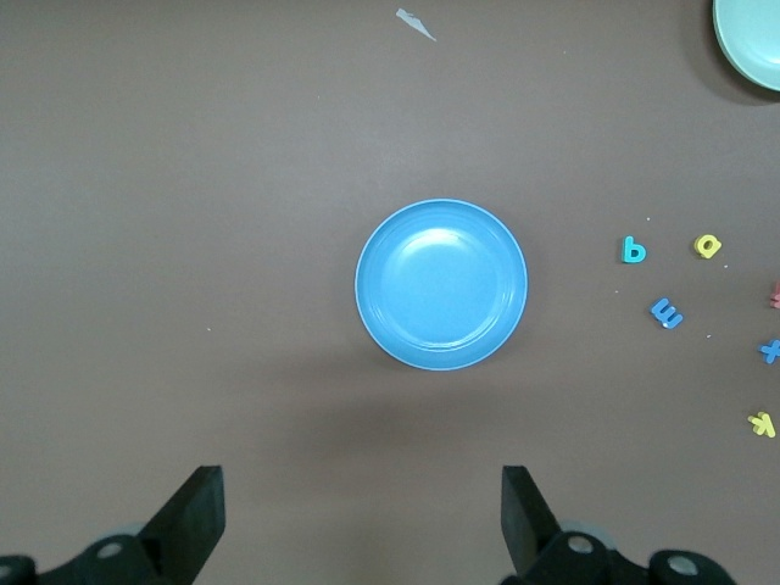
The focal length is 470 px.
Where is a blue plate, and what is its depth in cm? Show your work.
Location: (440, 277)
Endpoints: (355, 285), (527, 285)
Span in the image = 527 − 355 = 172 px
True span ≈ 19.7 cm
Distance = focal length × true span / span in the image = 470 × 19.7 / 172 = 53.8 cm
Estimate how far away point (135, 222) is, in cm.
55.3
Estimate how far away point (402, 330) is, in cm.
56.2
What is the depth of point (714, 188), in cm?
55.3
